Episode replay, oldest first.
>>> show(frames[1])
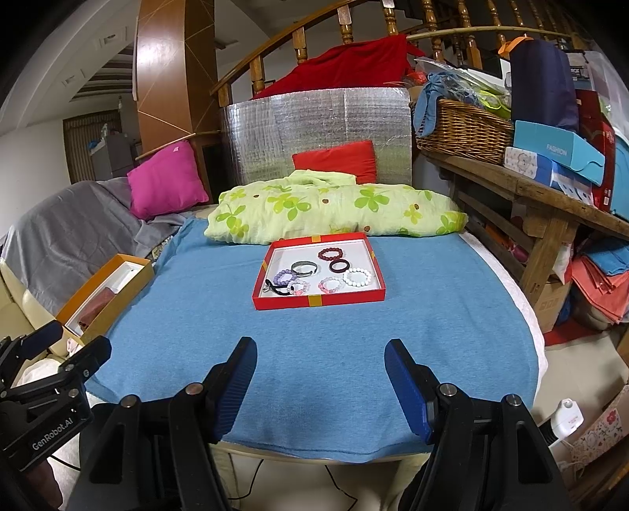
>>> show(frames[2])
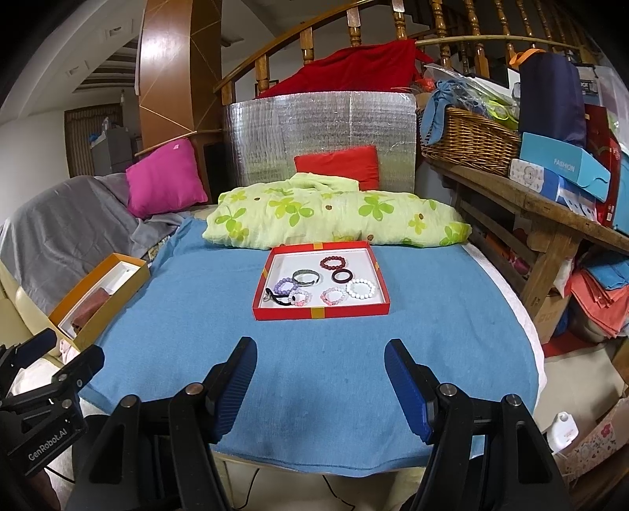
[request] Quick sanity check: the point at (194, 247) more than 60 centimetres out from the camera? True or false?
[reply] true
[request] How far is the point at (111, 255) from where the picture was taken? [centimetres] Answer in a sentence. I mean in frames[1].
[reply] It's about 67.5 centimetres away.
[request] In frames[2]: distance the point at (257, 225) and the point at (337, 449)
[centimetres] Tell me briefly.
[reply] About 61.6 centimetres.
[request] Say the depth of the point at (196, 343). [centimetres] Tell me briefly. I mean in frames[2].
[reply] Depth: 42.3 centimetres.
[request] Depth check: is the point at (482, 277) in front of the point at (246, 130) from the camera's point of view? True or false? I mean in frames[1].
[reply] true
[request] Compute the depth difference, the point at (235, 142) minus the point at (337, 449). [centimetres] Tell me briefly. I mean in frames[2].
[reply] Just about 82.8 centimetres.
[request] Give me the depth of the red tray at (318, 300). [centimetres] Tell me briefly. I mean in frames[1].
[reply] Around 46.9 centimetres.
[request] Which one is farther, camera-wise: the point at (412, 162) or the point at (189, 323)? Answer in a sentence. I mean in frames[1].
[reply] The farther one is the point at (412, 162).
